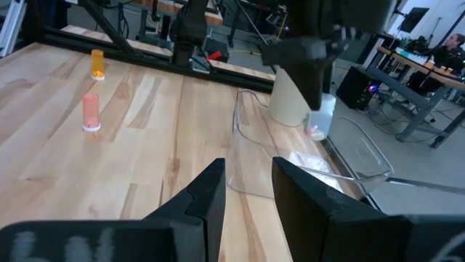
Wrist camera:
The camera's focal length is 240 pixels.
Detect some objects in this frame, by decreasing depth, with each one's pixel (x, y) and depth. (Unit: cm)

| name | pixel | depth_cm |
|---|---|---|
| black monitor | [410, 22] | 345.4 |
| black computer tower | [358, 86] | 333.1 |
| clear plastic bin | [349, 161] | 48.8 |

